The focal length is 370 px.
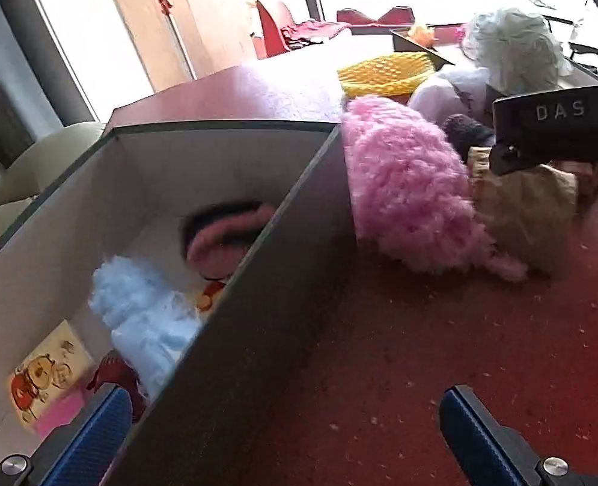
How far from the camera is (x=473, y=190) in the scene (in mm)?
217

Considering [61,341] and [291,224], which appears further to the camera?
[61,341]

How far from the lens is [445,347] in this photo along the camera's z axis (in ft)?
0.632

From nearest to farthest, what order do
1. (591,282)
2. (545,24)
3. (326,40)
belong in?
(591,282) < (545,24) < (326,40)

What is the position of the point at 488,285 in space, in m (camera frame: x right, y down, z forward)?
(0.121, 0.025, 0.214)

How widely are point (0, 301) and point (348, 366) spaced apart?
0.245 metres

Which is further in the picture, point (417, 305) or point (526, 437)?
point (417, 305)

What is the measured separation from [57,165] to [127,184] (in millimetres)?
532

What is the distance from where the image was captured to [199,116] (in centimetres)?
47.9

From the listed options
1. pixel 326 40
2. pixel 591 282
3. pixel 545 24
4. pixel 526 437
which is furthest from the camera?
pixel 326 40

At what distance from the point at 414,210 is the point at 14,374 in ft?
0.940

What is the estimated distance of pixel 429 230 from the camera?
0.198m

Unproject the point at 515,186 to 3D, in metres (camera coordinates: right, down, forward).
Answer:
(0.136, -0.038, 0.205)

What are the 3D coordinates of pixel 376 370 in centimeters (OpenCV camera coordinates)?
(4.3, 6.9, 19.3)

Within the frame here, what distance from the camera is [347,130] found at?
0.259 m

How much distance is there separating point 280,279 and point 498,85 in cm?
34.3

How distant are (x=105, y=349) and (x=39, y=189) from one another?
0.602 meters

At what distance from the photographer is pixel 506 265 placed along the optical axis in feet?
0.684

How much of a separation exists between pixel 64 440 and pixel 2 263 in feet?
0.680

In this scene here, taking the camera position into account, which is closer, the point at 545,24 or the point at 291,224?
the point at 291,224

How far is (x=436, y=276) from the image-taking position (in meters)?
0.226

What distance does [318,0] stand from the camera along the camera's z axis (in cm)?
185.0

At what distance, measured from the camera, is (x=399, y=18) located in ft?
5.830
